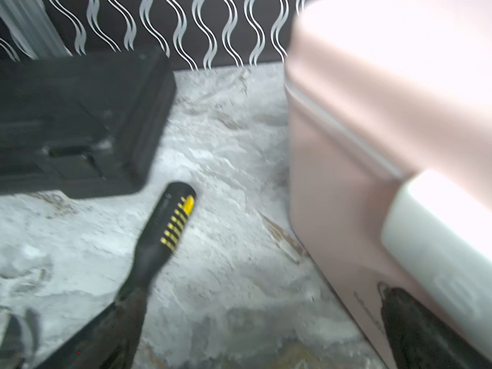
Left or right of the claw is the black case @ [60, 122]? left
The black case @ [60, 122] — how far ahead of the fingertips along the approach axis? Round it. about 15 cm
